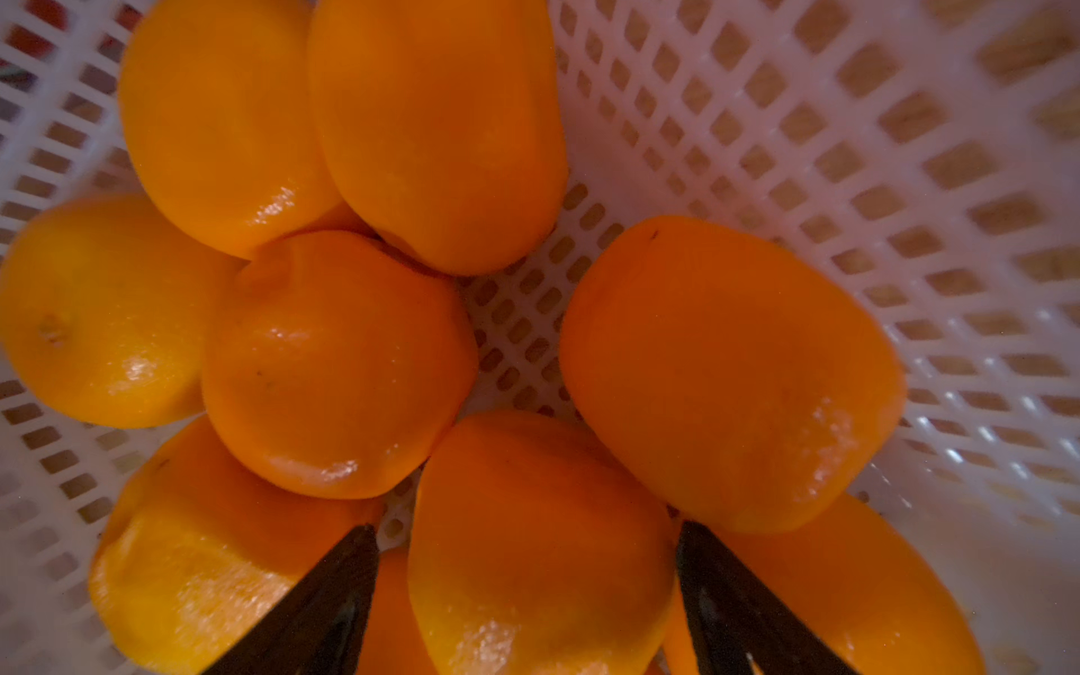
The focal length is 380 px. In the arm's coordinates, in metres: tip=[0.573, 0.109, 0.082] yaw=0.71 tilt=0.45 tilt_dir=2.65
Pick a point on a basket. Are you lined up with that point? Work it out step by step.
Basket: pixel (819, 176)
Spot straight below the gripper: (531, 544)
Gap right in the picture ≈ 0.056 m
Gap up in the picture ≈ 0.079 m
Picture right, in the arm's axes = (cos(yaw), sin(yaw)) = (cos(0.71), sin(0.71)) = (0.758, 0.652)
Picture up, in the arm's axes = (-sin(yaw), cos(yaw)) = (-0.652, 0.758)
Move = gap right × picture right + gap up × picture up = 0.056 × (0.758, 0.652) + 0.079 × (-0.652, 0.758) = (-0.009, 0.096) m
Target = tip + move = (0.573, 0.109) + (-0.009, 0.096) = (0.564, 0.205) m
Distance to move = √((-0.009)² + 0.096²) = 0.096 m
Lined up (within 0.02 m)? 0.096 ≥ 0.02, so no
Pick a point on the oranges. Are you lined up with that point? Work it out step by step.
Oranges: pixel (340, 363)
Spot straight below the gripper: (531, 544)
Gap right in the picture ≈ -0.051 m
Gap up in the picture ≈ 0.042 m
Picture right, in the arm's axes = (cos(yaw), sin(yaw)) = (cos(0.71), sin(0.71)) = (0.758, 0.652)
Picture up, in the arm's axes = (-sin(yaw), cos(yaw)) = (-0.652, 0.758)
Move = gap right × picture right + gap up × picture up = -0.051 × (0.758, 0.652) + 0.042 × (-0.652, 0.758) = (-0.066, -0.001) m
Target = tip + move = (0.573, 0.109) + (-0.066, -0.001) = (0.507, 0.108) m
Distance to move = √((-0.066)² + (-0.001)²) = 0.066 m
Lined up (within 0.02 m)? 0.066 ≥ 0.02, so no
